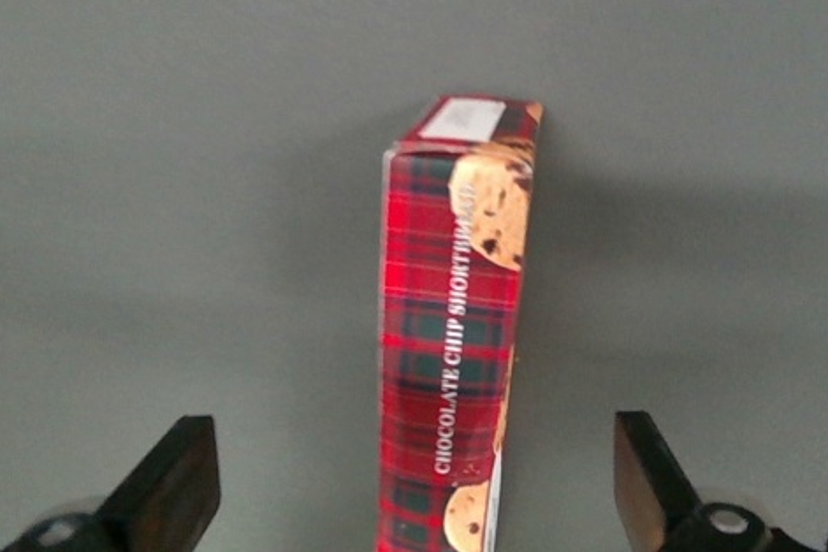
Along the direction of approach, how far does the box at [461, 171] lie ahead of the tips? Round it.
About 2 centimeters along the axis.
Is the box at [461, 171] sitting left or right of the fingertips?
For the box at [461, 171], it's right.
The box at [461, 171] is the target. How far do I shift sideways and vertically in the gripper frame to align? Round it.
It's 1 centimeter right and 6 centimeters up.
